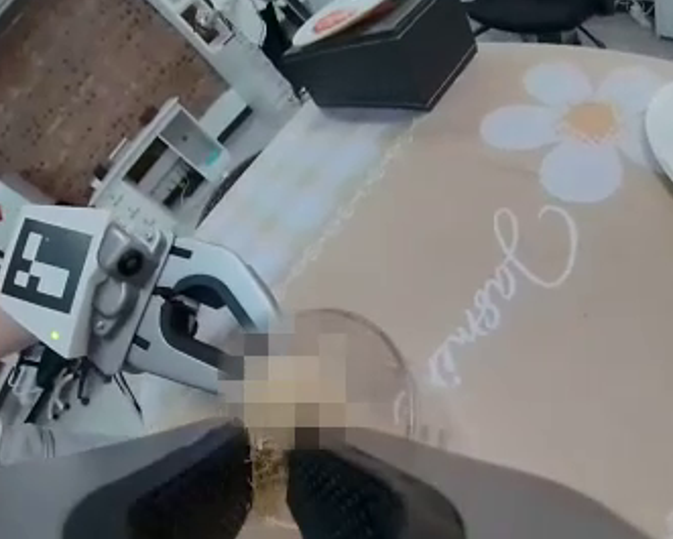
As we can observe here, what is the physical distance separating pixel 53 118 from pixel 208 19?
169.1cm

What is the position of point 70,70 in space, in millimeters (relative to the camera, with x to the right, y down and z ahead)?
(-2234, -1793, 1761)

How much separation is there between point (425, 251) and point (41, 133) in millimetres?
3316

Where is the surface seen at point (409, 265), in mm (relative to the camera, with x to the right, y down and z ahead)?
(55, -3, 234)

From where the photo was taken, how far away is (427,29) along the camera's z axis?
0.259 metres

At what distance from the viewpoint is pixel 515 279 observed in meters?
0.189

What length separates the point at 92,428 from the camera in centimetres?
165.1

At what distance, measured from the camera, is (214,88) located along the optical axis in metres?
2.668

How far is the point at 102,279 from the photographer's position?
15.5 centimetres

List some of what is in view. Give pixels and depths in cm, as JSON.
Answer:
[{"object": "cup", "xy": [375, 350], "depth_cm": 20.6}]

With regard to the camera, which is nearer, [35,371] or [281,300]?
[281,300]

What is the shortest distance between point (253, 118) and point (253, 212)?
119.05 inches

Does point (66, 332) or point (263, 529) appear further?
point (263, 529)

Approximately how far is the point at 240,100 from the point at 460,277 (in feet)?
11.039

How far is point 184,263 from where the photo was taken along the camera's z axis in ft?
0.595

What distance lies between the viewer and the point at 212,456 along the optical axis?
0.075m

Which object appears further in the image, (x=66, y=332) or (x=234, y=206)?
(x=234, y=206)

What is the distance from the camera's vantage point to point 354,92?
35.6cm
